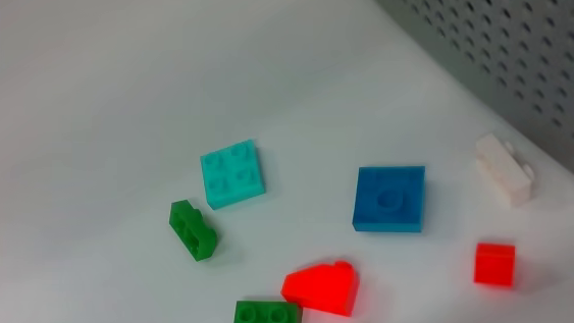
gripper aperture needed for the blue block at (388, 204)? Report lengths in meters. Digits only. 0.032
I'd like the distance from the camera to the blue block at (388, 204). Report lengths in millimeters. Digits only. 298
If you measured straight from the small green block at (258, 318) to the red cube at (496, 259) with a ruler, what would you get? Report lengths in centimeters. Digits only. 11.0
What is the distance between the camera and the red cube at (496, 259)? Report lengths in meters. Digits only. 0.269
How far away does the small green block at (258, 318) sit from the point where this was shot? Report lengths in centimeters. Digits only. 29.7
